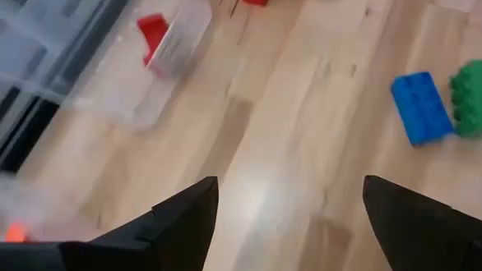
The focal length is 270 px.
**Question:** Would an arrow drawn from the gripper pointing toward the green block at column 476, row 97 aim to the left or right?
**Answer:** right

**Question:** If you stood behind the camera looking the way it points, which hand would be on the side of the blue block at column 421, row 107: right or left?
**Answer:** right

